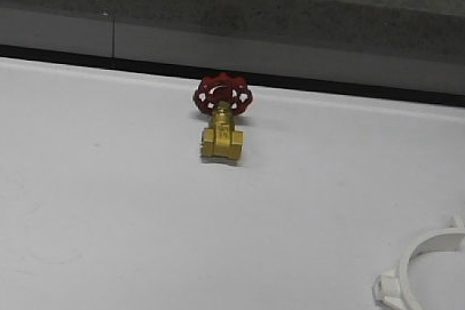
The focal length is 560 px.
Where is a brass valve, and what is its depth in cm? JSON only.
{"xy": [223, 97], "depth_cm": 49.7}
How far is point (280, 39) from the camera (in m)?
0.527
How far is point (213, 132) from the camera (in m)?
0.474
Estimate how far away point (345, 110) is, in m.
0.548
